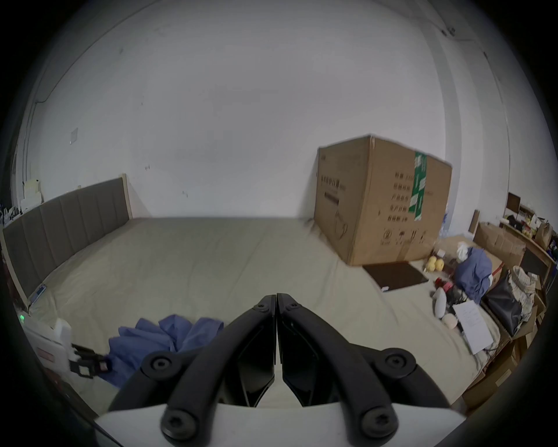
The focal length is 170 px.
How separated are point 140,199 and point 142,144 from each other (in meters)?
0.438

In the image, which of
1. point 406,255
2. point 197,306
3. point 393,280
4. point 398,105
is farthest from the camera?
point 398,105

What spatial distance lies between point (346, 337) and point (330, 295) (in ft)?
0.489

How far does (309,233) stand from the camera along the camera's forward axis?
2.922 ft

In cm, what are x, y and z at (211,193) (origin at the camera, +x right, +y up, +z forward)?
(-46.2, 20.5, 105.9)

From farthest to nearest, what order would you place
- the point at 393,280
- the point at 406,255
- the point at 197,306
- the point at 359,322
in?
the point at 406,255
the point at 393,280
the point at 197,306
the point at 359,322

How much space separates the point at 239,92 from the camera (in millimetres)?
832

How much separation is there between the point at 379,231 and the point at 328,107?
34.84 inches

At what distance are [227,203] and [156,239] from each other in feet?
1.724

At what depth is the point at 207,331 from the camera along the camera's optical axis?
1.009 feet

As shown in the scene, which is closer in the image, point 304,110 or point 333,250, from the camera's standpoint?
point 333,250

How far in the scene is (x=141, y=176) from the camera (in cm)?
95.4

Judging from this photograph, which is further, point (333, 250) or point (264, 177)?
point (264, 177)

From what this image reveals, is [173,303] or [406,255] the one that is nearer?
[173,303]

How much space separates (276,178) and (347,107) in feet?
2.364

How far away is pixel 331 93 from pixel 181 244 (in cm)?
128.9

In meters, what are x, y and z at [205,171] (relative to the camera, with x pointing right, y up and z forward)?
(-0.491, 0.349, 1.004)

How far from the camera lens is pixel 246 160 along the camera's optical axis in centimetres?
100.1

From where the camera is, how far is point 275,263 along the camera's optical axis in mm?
605

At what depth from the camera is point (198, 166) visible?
3.237 ft

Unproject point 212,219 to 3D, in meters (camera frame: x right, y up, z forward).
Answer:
(-0.436, 0.029, 1.035)

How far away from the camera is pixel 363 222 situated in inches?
21.15

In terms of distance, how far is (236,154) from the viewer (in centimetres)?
98.4
